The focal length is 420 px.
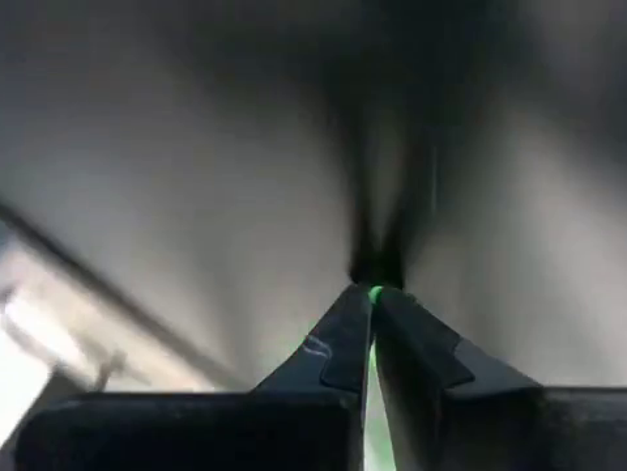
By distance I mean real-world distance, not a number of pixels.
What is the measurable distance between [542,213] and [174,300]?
103 millimetres

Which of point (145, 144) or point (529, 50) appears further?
point (145, 144)

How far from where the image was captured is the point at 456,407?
54 millimetres

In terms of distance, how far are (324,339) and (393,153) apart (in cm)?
4.0

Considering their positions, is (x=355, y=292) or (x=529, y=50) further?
(x=355, y=292)

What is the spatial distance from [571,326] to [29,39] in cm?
14.0

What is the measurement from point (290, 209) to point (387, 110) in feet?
0.108

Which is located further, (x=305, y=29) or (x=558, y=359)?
(x=558, y=359)

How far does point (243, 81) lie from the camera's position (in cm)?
8.4

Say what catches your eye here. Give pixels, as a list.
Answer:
- bright green rubber band (374, 295)

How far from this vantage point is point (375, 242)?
10.2 centimetres

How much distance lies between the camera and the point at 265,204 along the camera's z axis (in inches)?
4.00

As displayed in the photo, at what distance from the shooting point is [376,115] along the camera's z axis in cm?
8.3

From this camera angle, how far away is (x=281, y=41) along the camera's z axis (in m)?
0.078

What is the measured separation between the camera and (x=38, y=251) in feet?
0.424

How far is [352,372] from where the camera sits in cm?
6.3

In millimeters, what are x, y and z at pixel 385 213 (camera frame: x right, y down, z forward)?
(17, -5, 97)

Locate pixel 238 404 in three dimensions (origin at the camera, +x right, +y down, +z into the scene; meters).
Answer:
(-0.006, 0.014, 0.036)
